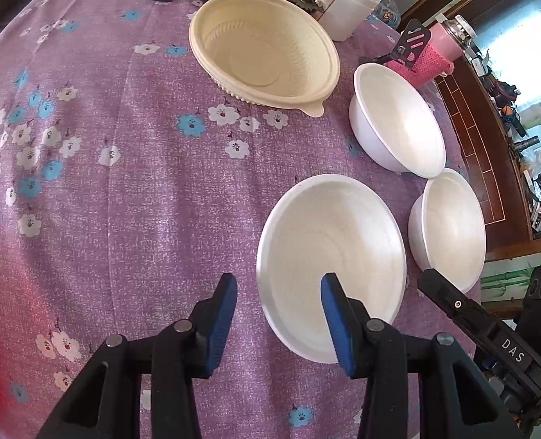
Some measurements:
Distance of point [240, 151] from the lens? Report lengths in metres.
~0.19 m
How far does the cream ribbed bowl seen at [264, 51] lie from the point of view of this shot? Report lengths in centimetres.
~22 cm
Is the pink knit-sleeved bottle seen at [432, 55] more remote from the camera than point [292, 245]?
Yes
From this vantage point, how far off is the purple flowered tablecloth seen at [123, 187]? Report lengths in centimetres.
~15 cm
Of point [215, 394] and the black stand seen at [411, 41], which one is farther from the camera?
The black stand seen at [411, 41]
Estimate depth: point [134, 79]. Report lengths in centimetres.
~16 cm
